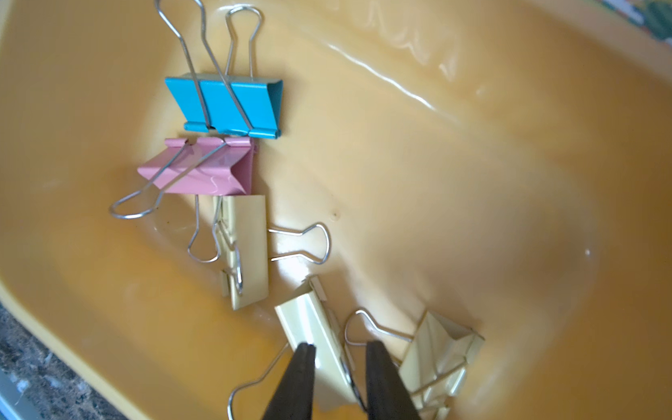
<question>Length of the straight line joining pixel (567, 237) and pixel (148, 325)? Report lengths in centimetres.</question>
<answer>18.7 cm</answer>
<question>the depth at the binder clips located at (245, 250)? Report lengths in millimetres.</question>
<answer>131 mm</answer>
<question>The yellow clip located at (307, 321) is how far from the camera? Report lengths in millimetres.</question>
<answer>124 mm</answer>
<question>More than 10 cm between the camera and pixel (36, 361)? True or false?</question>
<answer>True</answer>
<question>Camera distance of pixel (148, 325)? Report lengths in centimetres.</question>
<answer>11.7 cm</answer>
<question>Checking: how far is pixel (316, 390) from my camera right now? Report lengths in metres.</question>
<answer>0.124 m</answer>
